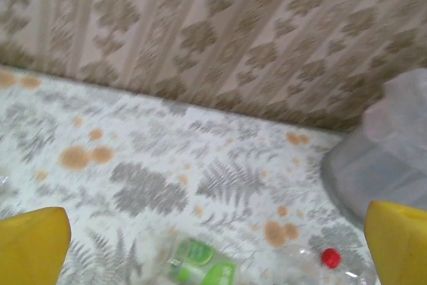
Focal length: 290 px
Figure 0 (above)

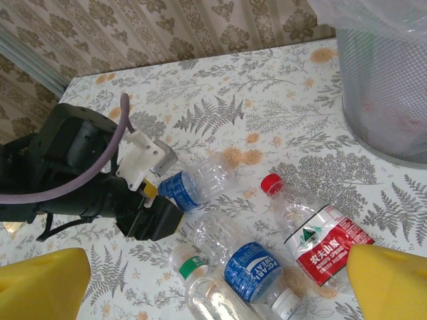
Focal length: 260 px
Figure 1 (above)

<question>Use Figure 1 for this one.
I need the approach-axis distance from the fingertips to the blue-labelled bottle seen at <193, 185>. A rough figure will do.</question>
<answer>291 millimeters.</answer>
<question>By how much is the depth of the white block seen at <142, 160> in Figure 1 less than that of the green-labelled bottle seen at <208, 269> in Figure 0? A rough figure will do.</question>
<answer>52 millimeters.</answer>
